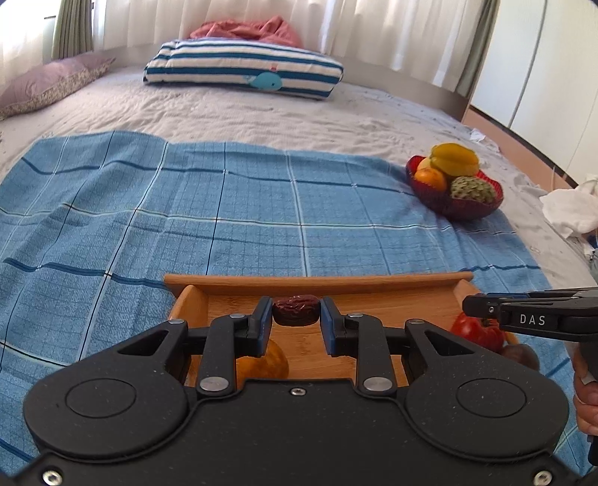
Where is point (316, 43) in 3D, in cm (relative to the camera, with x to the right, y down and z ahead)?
(9.6, -102.9, 123.5)

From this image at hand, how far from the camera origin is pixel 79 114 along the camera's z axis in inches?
23.33

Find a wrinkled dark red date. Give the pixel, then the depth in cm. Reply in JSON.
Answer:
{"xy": [295, 315], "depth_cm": 13.5}

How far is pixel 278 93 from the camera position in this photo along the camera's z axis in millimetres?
890

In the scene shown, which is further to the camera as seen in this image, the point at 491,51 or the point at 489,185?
the point at 491,51

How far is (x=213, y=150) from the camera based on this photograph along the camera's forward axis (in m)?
0.462

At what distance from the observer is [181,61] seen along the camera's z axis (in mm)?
780

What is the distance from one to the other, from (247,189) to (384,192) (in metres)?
0.247

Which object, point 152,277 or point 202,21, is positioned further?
point 202,21

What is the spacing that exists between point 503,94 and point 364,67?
2.586 feet

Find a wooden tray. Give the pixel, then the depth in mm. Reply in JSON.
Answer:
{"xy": [318, 280], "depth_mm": 280}

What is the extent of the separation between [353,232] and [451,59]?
1636mm

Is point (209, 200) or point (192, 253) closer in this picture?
point (192, 253)

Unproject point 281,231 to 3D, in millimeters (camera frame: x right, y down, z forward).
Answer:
(-21, -6, 359)

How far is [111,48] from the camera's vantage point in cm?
101.1

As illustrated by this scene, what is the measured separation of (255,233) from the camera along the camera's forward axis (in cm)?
34.6

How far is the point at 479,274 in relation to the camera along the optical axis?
0.369 meters

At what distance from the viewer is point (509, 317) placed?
146 millimetres

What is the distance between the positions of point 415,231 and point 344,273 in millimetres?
171

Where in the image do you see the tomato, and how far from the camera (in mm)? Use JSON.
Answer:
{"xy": [475, 332], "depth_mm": 232}
